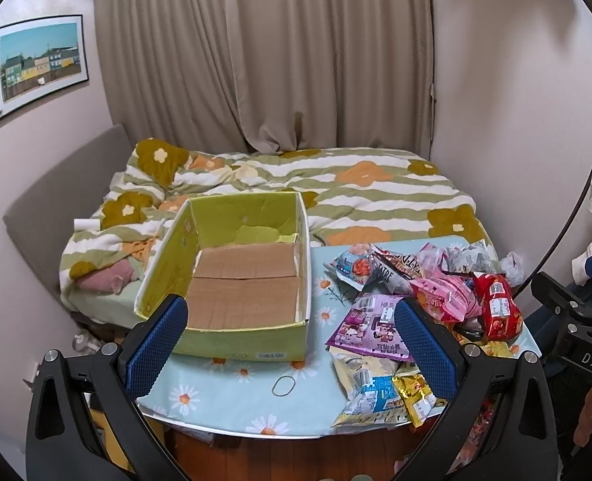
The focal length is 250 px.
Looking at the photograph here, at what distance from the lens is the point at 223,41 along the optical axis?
3.275 ft

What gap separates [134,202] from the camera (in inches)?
38.59

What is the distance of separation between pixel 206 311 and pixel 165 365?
0.132 m

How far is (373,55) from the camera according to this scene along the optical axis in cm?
110.0

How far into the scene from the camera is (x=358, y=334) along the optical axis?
344mm

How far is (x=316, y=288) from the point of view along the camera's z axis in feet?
1.542

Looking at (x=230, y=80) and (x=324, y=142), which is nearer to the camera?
(x=230, y=80)

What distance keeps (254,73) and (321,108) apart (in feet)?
1.513

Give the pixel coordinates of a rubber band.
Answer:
[283, 385]

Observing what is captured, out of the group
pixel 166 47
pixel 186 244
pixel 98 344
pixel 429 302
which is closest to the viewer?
pixel 429 302

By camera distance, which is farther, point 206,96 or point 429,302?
point 206,96

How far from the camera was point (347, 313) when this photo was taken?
1.270ft

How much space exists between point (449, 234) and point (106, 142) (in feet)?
6.175

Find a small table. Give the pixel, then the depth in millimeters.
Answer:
(221,397), 312 millimeters

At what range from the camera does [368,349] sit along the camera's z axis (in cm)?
33.0

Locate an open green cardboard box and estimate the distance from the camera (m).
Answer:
(237, 341), 0.297 m

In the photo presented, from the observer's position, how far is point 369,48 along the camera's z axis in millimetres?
1070

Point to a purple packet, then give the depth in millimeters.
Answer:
(373, 330), 329 millimeters

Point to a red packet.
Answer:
[496,306]

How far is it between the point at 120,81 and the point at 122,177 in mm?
700

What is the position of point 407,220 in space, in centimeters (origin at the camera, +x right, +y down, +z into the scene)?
(43.7, -7.4, 88.6)

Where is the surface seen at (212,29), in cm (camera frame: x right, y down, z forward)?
(-47.1, -118.8, 93.5)
